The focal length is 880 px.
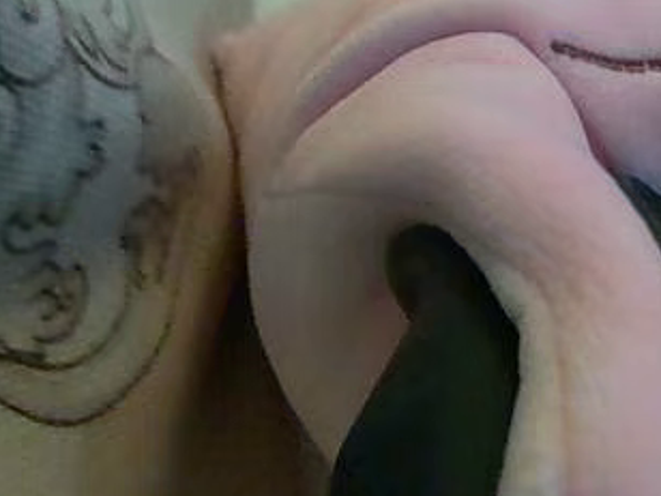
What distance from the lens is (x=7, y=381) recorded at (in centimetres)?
12.9

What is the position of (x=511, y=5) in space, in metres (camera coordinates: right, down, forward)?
(0.023, -0.031, 0.110)

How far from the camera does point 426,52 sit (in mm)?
107

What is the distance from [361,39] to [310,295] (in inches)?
1.35

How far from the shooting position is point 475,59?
100 millimetres

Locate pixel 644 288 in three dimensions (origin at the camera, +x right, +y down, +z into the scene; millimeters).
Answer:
(23, 3, 63)

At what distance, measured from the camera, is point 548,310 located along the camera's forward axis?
0.06m

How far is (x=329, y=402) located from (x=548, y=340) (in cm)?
6.7

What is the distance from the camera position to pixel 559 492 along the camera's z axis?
5.7 cm

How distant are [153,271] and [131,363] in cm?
1.5

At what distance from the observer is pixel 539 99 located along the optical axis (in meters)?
0.09

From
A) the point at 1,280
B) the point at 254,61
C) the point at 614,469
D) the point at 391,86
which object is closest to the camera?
the point at 614,469

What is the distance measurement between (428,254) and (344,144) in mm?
22

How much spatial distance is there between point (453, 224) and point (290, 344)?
0.06 m

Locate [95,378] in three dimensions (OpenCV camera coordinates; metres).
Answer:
(-0.035, 0.019, 0.142)

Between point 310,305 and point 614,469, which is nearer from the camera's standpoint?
point 614,469

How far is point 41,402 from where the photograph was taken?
0.439 feet

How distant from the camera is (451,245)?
7.6 cm

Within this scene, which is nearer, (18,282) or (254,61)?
(18,282)

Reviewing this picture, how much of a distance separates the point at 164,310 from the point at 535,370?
4.01 inches

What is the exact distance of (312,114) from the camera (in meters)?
0.12

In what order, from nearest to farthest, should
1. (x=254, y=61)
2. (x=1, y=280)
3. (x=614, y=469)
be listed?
1. (x=614, y=469)
2. (x=1, y=280)
3. (x=254, y=61)

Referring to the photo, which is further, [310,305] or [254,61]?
[254,61]
